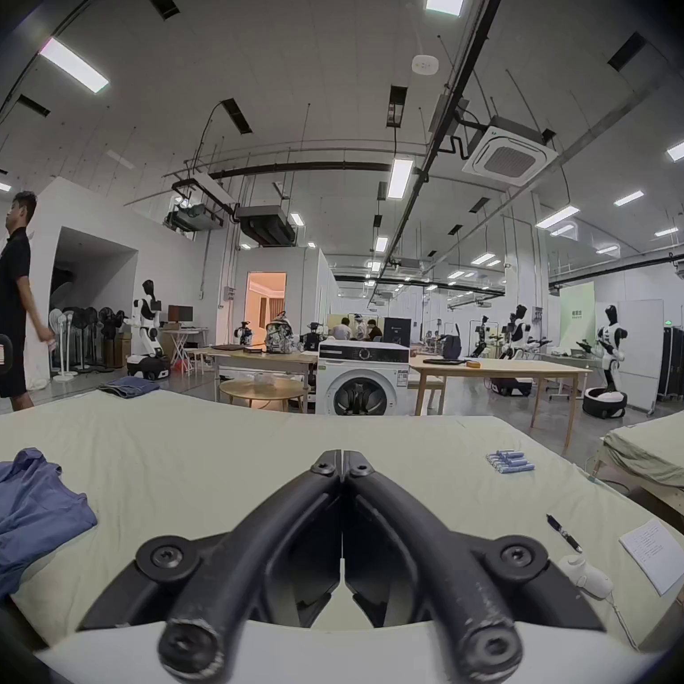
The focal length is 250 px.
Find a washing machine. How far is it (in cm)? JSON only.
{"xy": [360, 376], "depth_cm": 160.2}
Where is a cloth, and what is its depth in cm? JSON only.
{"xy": [128, 385], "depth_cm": 95.5}
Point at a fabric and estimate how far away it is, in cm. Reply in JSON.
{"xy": [146, 478], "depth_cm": 44.0}
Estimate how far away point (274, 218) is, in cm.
516.3
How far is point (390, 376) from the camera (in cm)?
159.4
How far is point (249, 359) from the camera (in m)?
1.735
